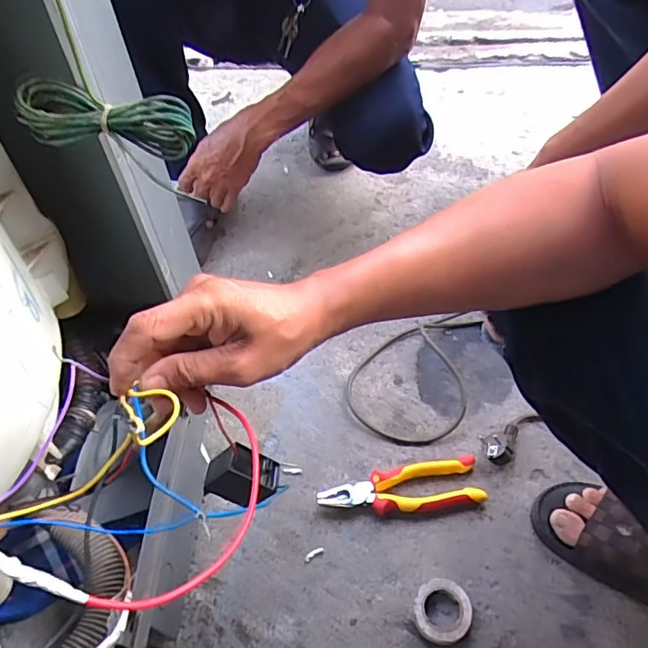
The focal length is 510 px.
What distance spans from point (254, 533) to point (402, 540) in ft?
0.58

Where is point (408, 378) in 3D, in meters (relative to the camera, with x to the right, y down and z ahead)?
(0.123, 0.079, 0.742)

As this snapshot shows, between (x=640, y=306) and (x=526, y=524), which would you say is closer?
(x=640, y=306)

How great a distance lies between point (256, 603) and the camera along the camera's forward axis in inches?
22.30

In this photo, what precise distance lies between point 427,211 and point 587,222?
0.70 m

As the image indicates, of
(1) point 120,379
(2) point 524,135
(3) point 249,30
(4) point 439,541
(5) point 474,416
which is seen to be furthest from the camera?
(2) point 524,135

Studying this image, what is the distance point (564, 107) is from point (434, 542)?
1.16 m

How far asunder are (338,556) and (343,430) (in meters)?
0.16

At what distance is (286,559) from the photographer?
1.950 ft

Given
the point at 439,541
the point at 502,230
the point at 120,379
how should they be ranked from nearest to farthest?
the point at 120,379 → the point at 502,230 → the point at 439,541

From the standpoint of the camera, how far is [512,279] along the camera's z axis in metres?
0.35

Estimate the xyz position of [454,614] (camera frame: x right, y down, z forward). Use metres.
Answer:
(0.140, 0.311, 0.541)

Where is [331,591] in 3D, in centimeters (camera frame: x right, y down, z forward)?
(0.8, 29.9, 57.0)

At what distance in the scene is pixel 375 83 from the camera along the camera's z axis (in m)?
0.75

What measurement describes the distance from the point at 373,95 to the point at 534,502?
587mm

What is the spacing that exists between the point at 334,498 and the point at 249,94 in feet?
3.58

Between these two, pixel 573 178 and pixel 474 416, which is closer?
pixel 573 178

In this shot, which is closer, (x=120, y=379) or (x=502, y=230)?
(x=120, y=379)

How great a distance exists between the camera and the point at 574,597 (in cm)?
54.8

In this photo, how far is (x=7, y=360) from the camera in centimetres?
38.5

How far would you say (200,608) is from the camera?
1.862ft

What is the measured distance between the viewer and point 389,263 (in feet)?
1.16

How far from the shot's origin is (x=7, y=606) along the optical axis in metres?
0.58
